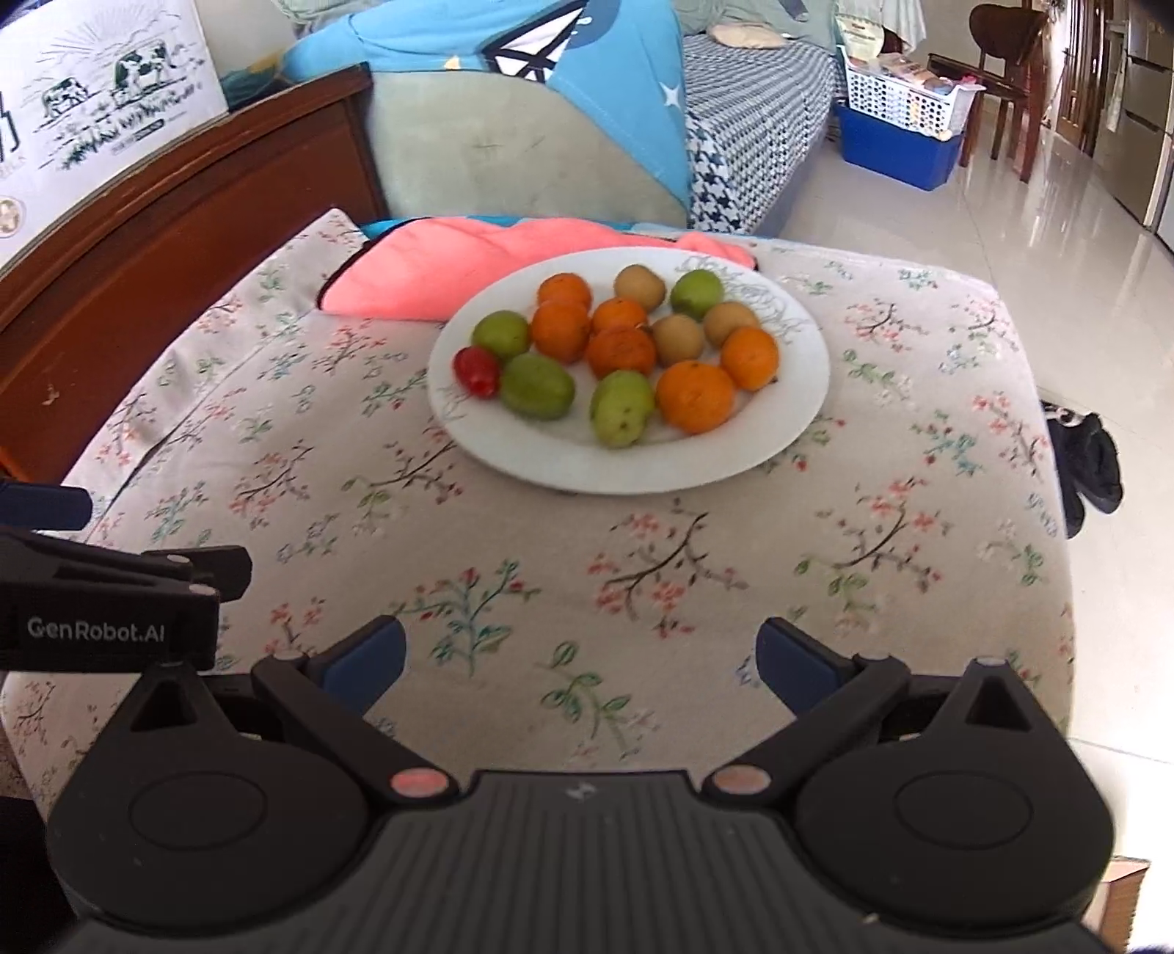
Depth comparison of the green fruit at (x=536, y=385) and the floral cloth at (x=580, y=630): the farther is the green fruit.
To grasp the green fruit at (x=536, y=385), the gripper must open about 3.5 cm.
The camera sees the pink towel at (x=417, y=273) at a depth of 33.8 cm.
